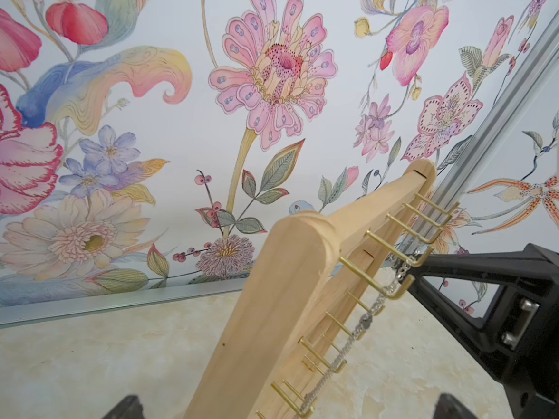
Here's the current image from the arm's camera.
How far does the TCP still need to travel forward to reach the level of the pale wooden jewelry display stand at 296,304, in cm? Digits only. 3.1
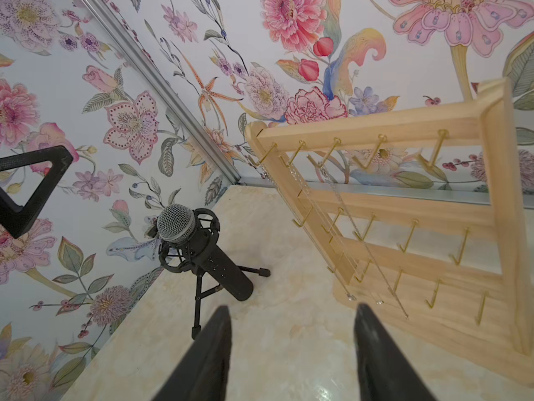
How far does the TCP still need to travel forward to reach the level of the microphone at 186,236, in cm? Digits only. 24.5
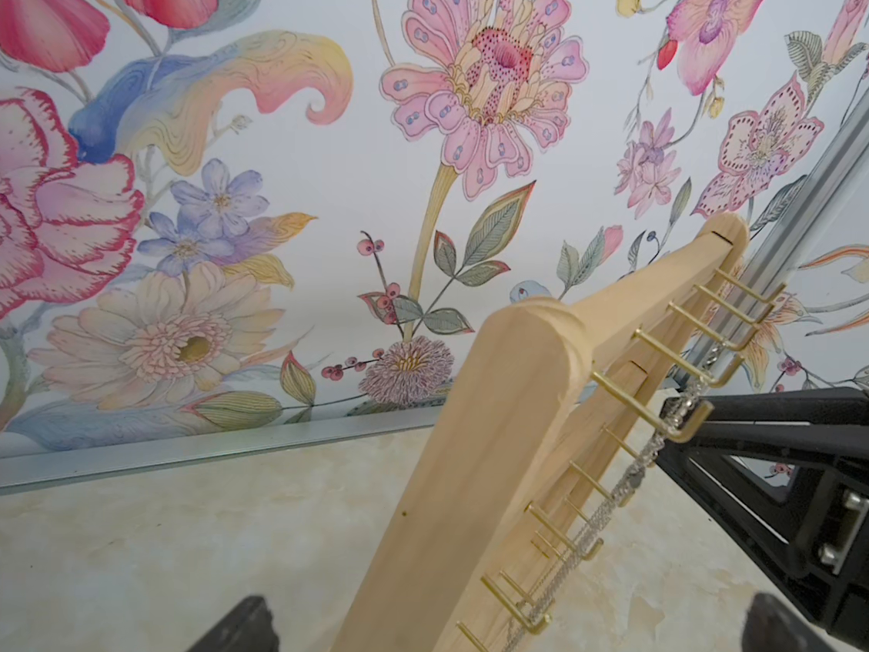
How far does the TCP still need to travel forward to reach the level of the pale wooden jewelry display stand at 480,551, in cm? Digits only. 2.8
